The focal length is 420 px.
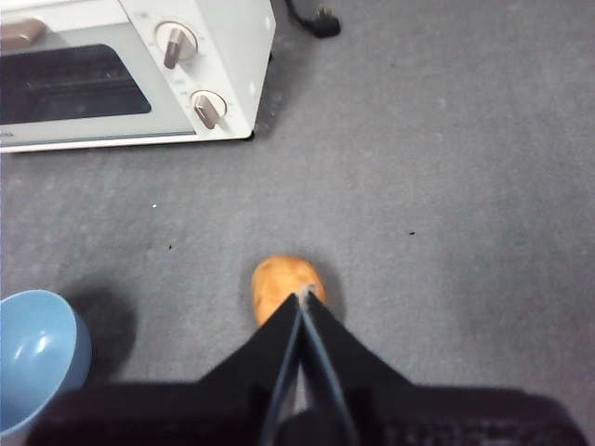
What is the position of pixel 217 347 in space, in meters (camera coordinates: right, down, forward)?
(-0.079, 0.114, 0.377)

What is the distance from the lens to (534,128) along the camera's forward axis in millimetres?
438

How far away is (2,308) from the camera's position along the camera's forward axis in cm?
37.8

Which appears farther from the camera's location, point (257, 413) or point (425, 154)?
point (425, 154)

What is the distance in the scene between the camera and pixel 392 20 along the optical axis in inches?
22.74

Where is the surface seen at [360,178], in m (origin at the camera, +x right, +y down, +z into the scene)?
(0.059, -0.046, 0.446)

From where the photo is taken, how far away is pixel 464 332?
346 millimetres

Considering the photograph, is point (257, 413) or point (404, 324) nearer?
point (257, 413)

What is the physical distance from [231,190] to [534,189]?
0.31 meters

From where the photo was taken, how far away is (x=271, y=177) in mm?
469

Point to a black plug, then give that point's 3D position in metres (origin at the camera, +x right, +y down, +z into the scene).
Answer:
(320,19), at (0.021, -0.281, 0.586)

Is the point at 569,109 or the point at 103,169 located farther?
the point at 103,169

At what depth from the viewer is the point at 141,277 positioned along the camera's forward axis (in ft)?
1.41

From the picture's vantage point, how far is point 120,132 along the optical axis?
491 millimetres

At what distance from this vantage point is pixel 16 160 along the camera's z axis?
0.56 metres

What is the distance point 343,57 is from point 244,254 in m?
0.30

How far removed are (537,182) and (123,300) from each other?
0.42 metres

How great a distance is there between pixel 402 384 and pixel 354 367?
1.0 cm
